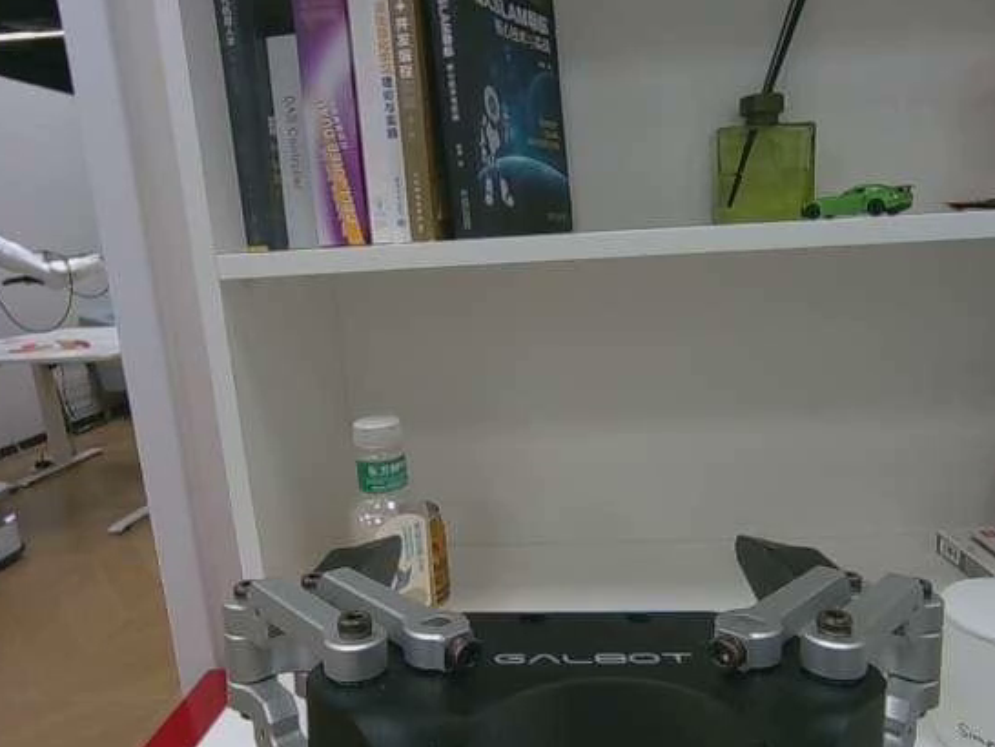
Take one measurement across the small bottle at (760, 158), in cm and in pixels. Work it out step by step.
Real size ≈ 8.5 cm
Edge pixels: (716, 157), (812, 160)
Size in pixels = √((812 − 716)² + (160 − 157)²) = 96 px
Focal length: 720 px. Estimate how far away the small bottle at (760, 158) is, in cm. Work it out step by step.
Distance = focal length × real size ÷ size in pixels = 720 × 8.5 ÷ 96 = 63.8 cm
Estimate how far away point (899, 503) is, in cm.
73.5
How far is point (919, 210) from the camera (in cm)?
66.0
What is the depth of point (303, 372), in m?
0.642
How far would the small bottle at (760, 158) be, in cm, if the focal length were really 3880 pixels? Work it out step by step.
Distance = focal length × real size ÷ size in pixels = 3880 × 8.5 ÷ 96 = 343.5 cm
